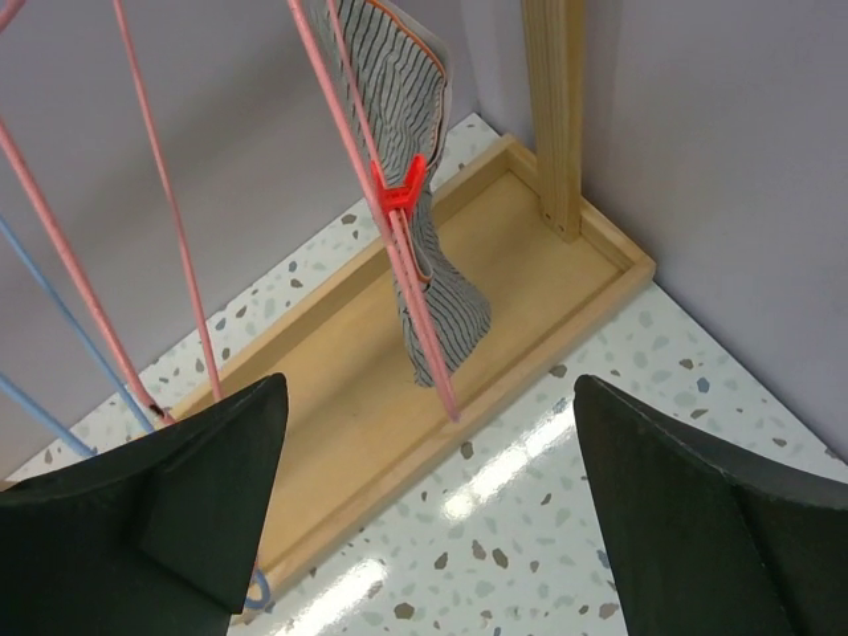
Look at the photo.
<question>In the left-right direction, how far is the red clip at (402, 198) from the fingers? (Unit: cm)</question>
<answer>1.5 centimetres left</answer>
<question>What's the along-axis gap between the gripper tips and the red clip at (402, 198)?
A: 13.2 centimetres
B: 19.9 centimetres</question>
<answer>A</answer>
